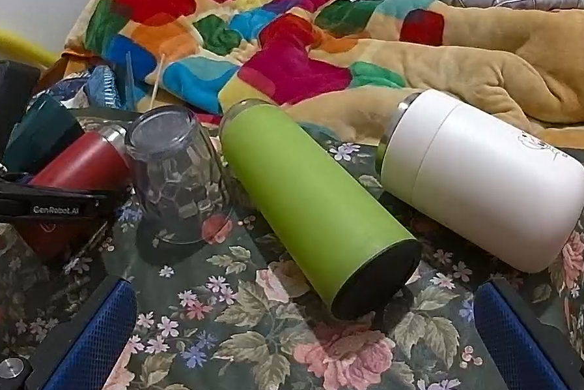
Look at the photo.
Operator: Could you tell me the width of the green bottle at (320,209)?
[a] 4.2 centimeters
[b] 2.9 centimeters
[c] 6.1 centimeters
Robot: [c] 6.1 centimeters
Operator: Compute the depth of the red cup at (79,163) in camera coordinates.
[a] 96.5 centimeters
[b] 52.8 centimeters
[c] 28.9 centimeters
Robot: [c] 28.9 centimeters
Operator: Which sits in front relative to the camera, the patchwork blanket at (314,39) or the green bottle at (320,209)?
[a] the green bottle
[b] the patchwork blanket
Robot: [a] the green bottle
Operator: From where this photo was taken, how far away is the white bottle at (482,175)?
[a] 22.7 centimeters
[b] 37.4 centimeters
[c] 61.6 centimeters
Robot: [a] 22.7 centimeters
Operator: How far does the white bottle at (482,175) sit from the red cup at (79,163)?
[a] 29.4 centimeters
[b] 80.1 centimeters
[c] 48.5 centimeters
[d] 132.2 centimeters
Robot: [a] 29.4 centimeters
